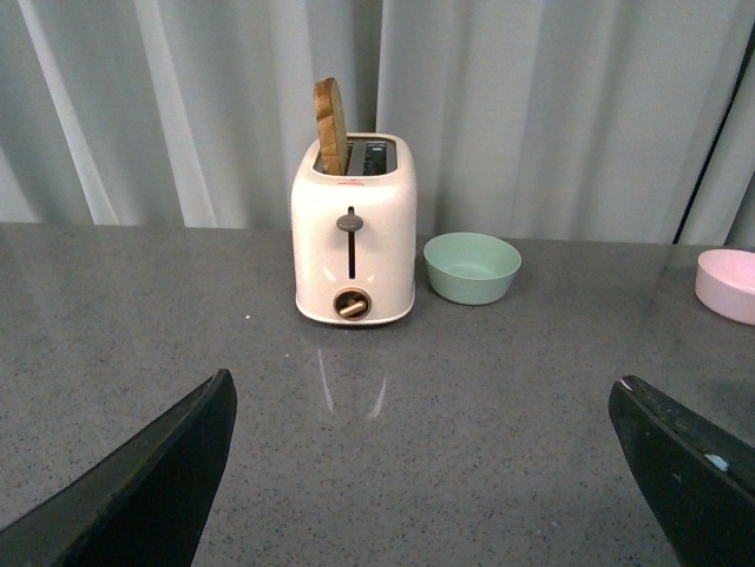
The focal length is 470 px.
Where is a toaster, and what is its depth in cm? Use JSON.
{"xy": [352, 219], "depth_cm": 43.2}
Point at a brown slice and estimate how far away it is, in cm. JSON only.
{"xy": [328, 109], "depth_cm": 47.6}
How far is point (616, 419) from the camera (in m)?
0.098
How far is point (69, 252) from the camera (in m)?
0.687
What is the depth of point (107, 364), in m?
0.473
